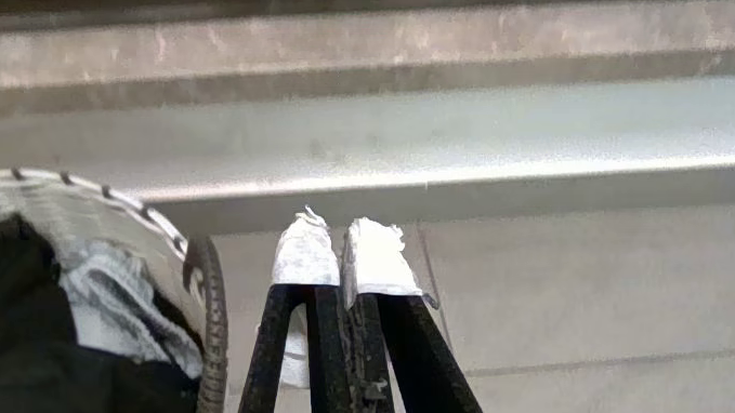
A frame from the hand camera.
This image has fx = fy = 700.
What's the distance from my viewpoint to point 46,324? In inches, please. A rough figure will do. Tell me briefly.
21 in, roughly.

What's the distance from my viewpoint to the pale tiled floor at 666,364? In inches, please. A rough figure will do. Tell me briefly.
36 in, roughly.

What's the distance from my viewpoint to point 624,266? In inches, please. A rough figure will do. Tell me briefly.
40 in, roughly.

